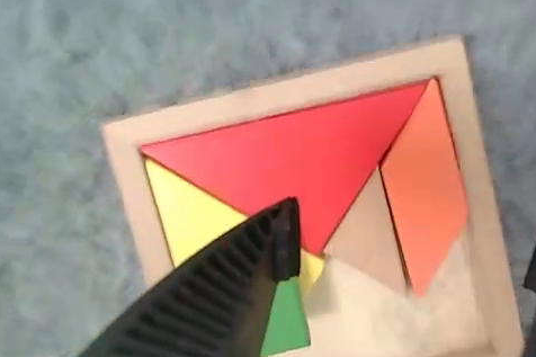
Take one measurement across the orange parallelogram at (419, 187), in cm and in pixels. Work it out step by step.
Real span ≈ 2.6 cm
Endpoints: (386, 196), (461, 177)
Span in pixels = √((461 − 386)² + (196 − 177)²) = 77 px
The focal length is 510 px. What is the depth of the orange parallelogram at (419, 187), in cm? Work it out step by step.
Distance from the camera = focal length × real span / span in pixels = 510 × 2.6 / 77 = 17.2 cm
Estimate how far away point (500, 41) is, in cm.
17.1
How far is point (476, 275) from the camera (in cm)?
17.7
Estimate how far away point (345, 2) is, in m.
0.167
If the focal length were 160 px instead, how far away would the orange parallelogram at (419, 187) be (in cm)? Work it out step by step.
Distance from the camera = focal length × real span / span in pixels = 160 × 2.6 / 77 = 5.4 cm
